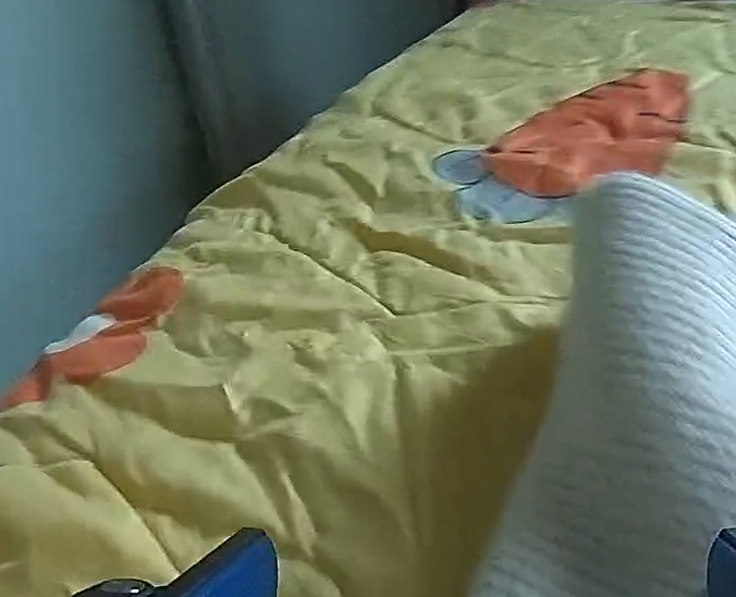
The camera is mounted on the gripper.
Operator: Which is the closer of the two, point 623,148 or point 627,56?
Robot: Point 623,148, by the look of it.
Operator: In three-dimensional space, how far apart are point 526,9 and point 512,168? No need to be exact.
Robot: roughly 34 centimetres
Operator: Compute the norm of the vector from point 627,56 to point 551,445. No need to be exact.
Robot: 41 centimetres
Operator: Give the 3D distance separating point 109,3 and point 623,148. No need to be exact.
Robot: They're about 58 centimetres apart.
